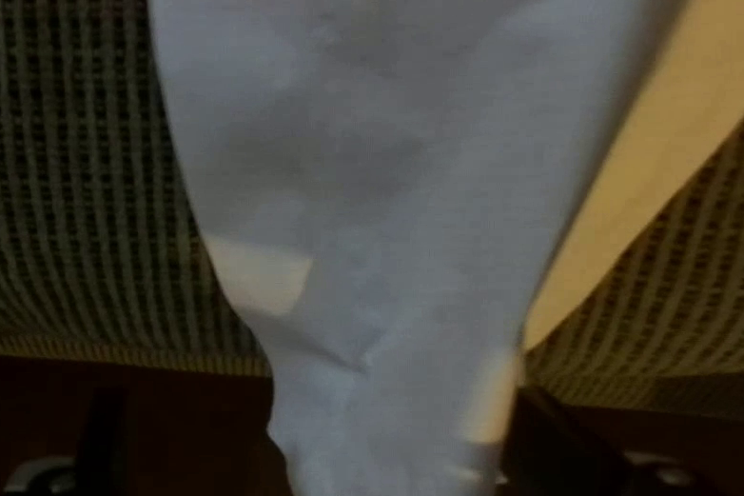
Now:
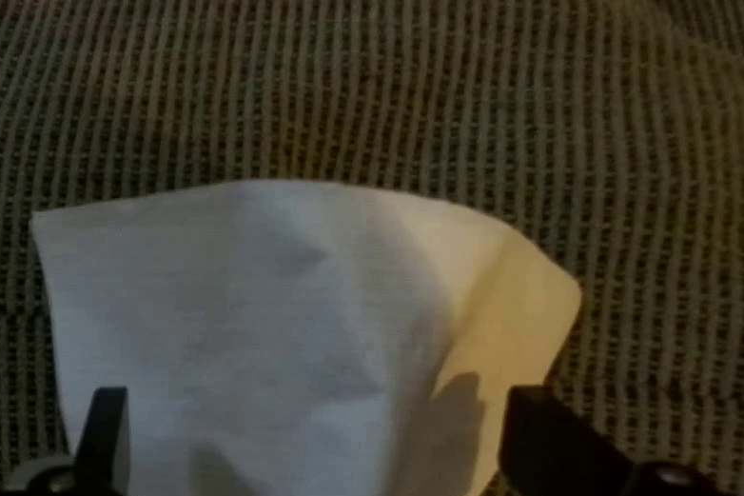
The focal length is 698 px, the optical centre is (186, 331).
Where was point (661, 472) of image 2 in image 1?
on the gripper
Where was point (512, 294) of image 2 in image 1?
out of view
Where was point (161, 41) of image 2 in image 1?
out of view
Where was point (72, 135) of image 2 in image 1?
out of view
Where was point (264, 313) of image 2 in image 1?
out of view
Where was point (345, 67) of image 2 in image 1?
out of view
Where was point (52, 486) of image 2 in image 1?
on the gripper
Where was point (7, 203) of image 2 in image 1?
out of view
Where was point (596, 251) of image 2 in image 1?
out of view
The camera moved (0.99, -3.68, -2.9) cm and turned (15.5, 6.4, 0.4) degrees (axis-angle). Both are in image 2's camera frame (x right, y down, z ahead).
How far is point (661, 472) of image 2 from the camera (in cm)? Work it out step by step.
Match in image 1: it moves with the camera, so can't triangulate
Depth ≈ 11.8 cm
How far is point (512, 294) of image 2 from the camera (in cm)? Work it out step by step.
Match in image 1: out of view, so can't triangulate
Depth ≈ 17.3 cm
